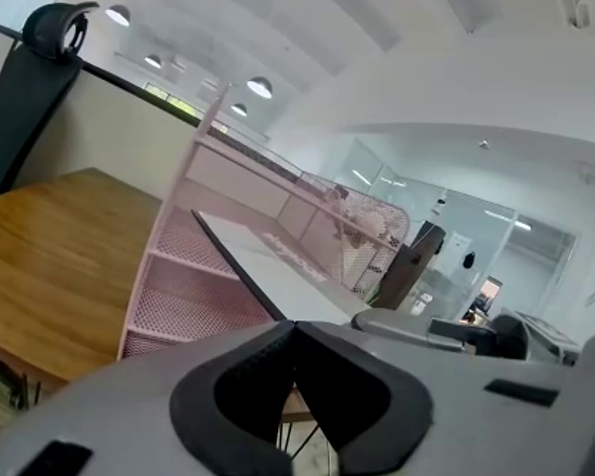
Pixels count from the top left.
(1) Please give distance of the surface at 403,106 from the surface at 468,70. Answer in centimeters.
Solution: 78.9 centimeters.
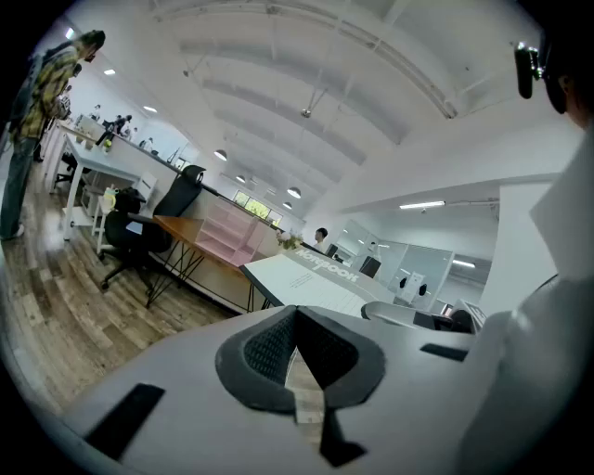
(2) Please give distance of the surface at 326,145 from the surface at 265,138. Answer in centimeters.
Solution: 188.1 centimeters.
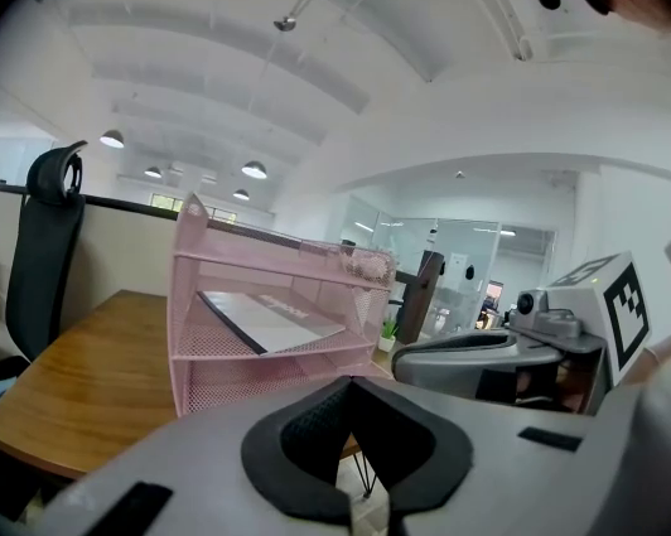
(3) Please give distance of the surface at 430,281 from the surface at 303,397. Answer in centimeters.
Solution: 171.5 centimeters.
